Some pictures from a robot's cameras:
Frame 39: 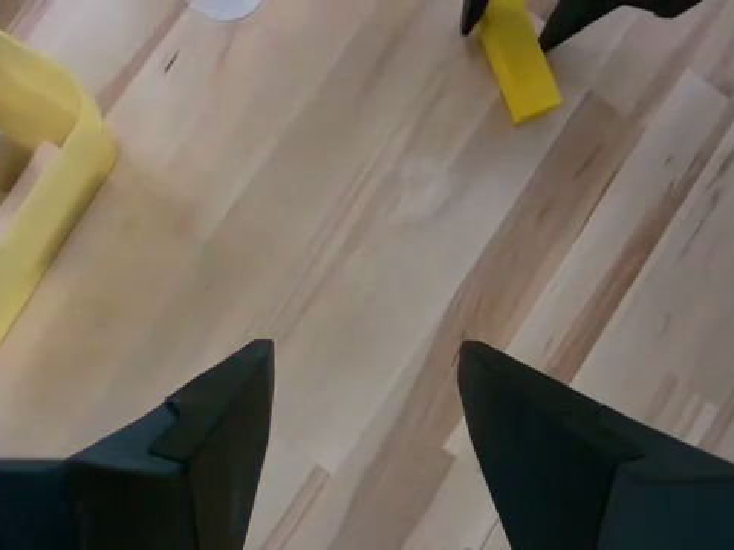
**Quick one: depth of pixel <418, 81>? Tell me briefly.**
Its depth is about 0.297 meters.

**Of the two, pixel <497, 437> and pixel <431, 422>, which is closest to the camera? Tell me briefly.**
That's pixel <497, 437>.

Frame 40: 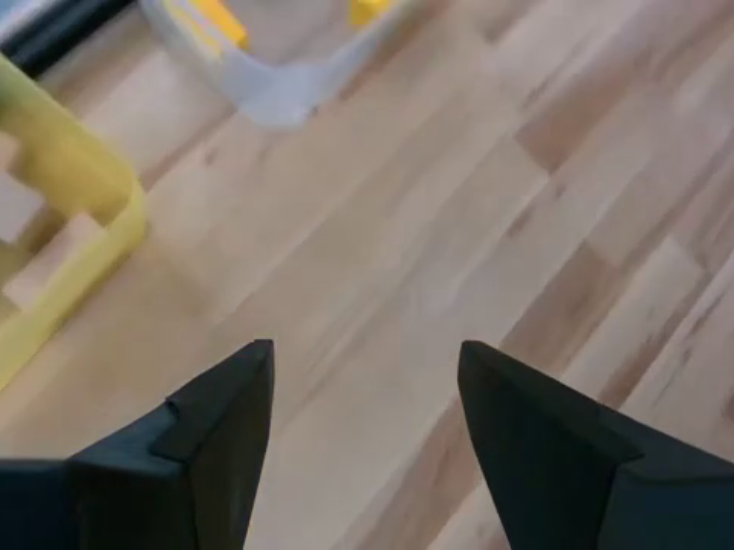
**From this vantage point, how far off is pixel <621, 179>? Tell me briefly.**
Around 0.360 meters.

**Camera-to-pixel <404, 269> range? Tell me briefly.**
Estimated at 0.314 meters.

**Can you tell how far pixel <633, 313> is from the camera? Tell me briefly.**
Maybe 0.343 meters.

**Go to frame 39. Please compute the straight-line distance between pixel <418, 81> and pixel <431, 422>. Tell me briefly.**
Approximately 0.200 meters.

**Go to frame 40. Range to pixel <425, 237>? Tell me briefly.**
Somewhere near 0.321 meters.

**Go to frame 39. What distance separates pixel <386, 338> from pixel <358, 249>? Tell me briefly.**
approx 0.053 meters

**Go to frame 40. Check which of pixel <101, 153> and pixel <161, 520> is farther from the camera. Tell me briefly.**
Pixel <101, 153>, it's more distant.

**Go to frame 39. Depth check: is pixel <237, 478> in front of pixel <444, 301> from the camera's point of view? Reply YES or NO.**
YES

